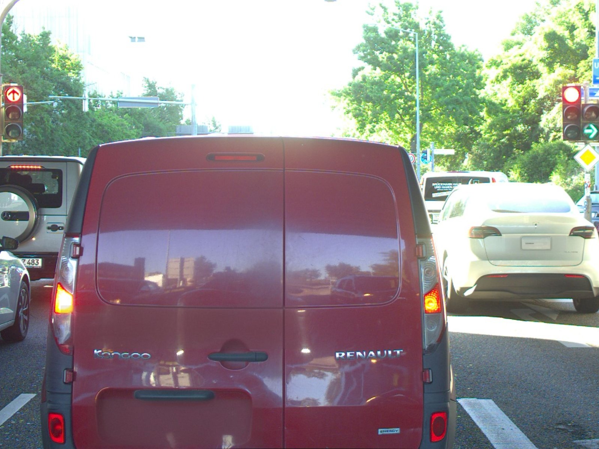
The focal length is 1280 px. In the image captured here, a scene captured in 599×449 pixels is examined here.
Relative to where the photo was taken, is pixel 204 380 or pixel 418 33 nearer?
pixel 204 380

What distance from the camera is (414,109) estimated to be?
242ft

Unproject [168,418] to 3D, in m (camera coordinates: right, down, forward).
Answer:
(-0.52, 0.76, 5.07)

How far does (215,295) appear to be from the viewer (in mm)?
5075

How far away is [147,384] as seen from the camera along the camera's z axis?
16.6ft

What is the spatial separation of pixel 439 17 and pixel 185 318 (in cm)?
7046

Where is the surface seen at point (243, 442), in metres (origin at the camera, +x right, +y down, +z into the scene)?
(-0.22, 0.86, 5.07)

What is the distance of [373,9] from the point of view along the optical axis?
75.8 m

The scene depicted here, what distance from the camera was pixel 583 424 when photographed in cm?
862

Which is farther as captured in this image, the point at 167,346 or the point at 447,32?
the point at 447,32

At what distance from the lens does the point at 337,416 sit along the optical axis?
200 inches

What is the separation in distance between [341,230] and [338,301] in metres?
0.28

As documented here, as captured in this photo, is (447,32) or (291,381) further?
(447,32)

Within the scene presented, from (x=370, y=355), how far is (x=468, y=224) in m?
11.3

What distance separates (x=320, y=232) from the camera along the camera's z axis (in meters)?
5.10

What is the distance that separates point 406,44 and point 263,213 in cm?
6883

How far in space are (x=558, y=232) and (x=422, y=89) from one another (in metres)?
61.0

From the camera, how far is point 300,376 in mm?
5102

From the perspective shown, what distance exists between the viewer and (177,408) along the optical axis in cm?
507

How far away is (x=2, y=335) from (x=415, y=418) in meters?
7.25

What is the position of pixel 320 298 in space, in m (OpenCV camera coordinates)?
(0.08, 0.29, 5.11)
